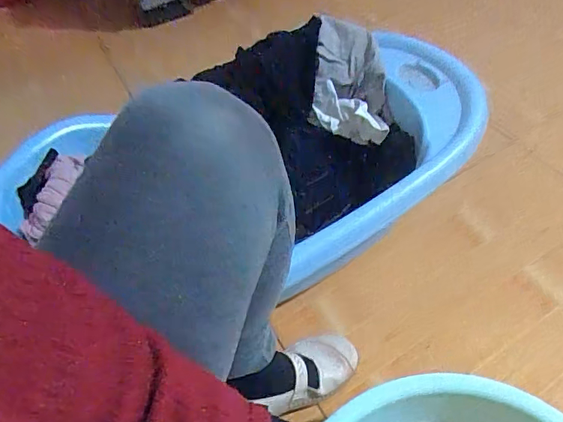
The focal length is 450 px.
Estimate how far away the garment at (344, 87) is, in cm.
82.5
